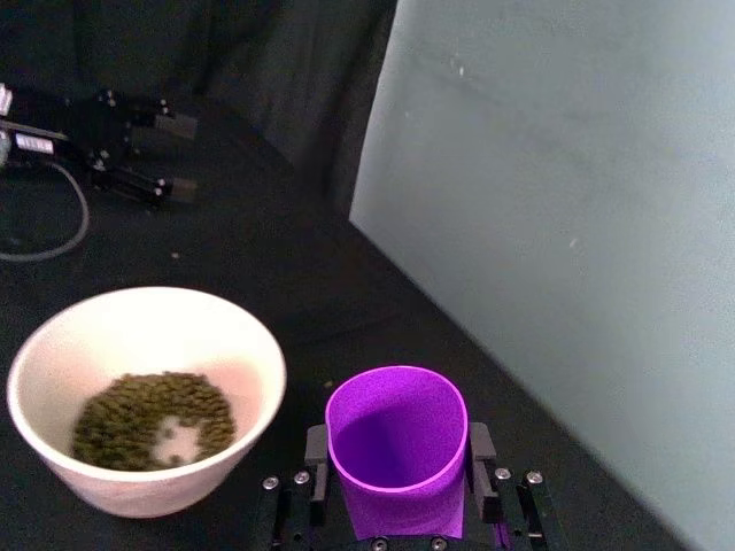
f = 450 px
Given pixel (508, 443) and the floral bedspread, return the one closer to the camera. Floral bedspread not visible
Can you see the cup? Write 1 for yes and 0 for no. 1
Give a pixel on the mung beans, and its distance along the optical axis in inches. (151, 419), 11 inches
